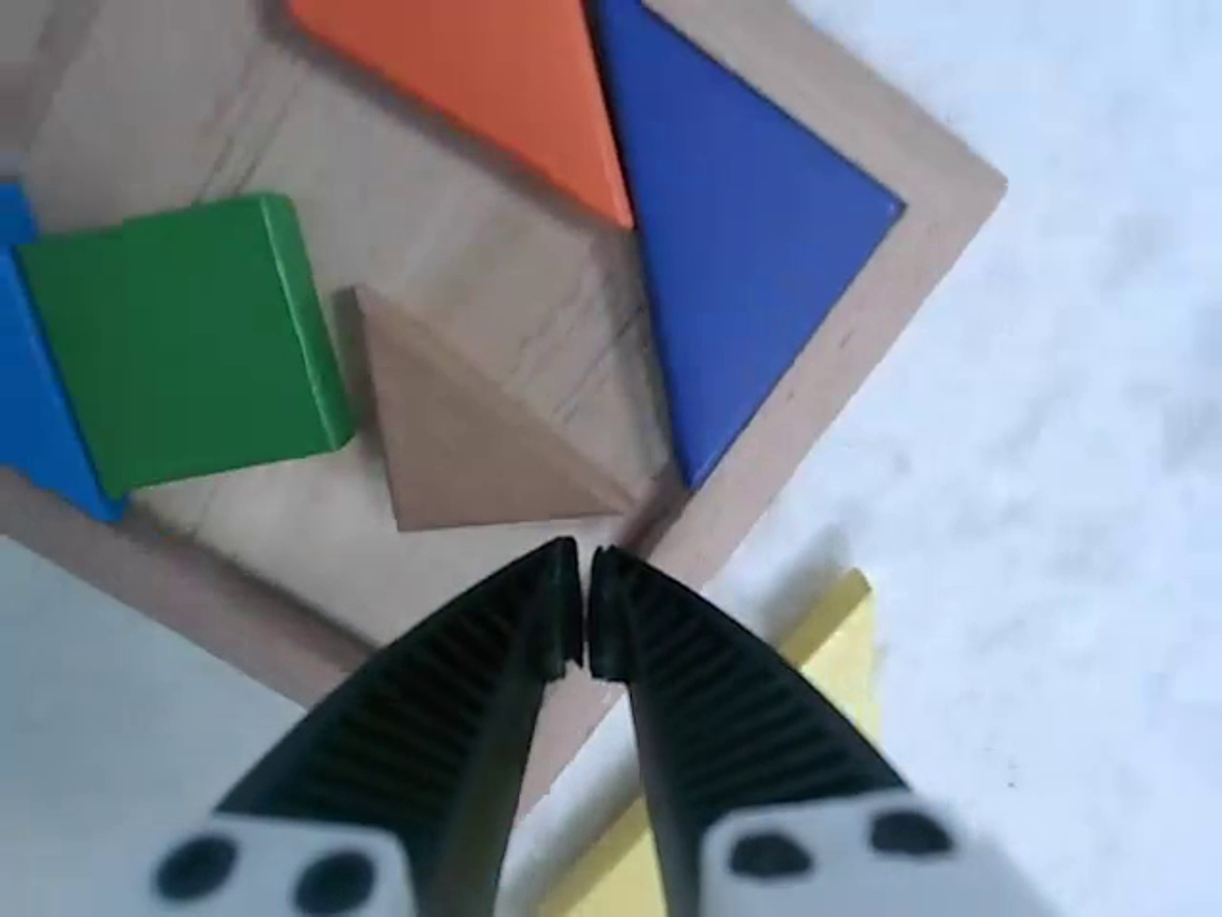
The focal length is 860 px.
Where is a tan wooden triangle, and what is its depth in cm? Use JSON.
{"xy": [470, 430], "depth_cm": 12.4}
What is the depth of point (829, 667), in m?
0.13
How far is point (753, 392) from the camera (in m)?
0.12
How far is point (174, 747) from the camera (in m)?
0.15
